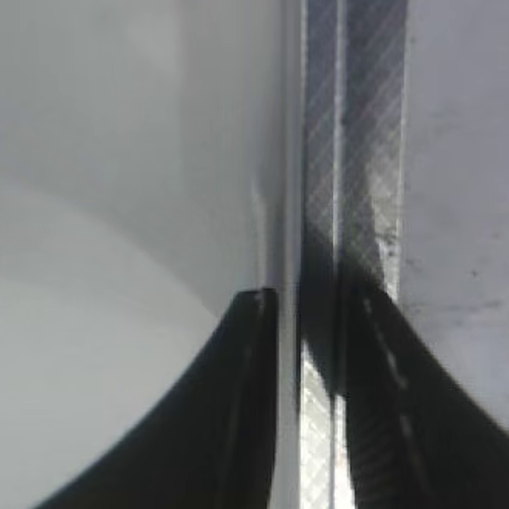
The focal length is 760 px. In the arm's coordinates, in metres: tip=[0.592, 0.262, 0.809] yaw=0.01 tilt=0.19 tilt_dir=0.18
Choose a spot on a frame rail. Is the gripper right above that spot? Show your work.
Frame rail: pixel (347, 108)
Where the gripper would land: (314, 342)
Offset right in the picture ≈ 0.005 m
Offset up in the picture ≈ 0.038 m
Picture right, in the arm's axes = (cos(yaw), sin(yaw)) = (cos(0.01), sin(0.01)) = (1.000, 0.010)
Picture up, in the arm's axes = (-sin(yaw), cos(yaw)) = (-0.010, 1.000)
Move = offset right · picture right + offset up · picture up = 0.005 · (1.000, 0.010) + 0.038 · (-0.010, 1.000) = (0.005, 0.038) m
New position = tip + move = (0.592, 0.262) + (0.005, 0.038) = (0.597, 0.300) m
Length of the move = √(0.005² + 0.038²) = 0.038 m
Lined up (within 0.02 m)? 0.038 ≥ 0.02, so no
